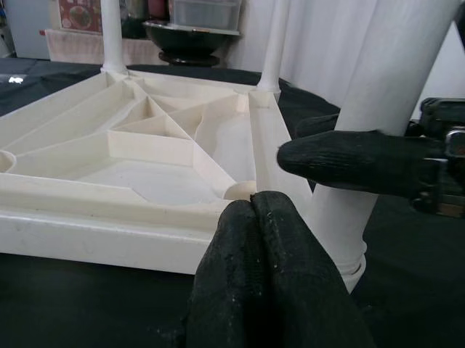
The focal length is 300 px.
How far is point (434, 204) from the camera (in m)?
0.113
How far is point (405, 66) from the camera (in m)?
0.122
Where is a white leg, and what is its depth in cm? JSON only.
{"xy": [113, 63], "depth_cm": 49.5}
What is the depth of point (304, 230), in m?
0.070
